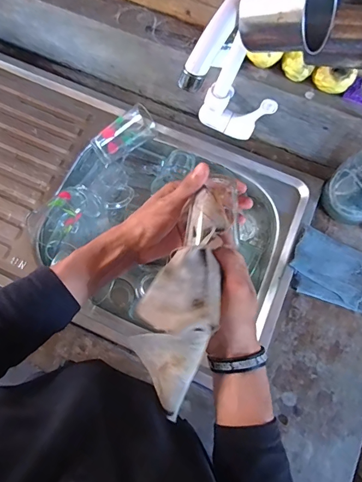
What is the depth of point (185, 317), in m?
0.35
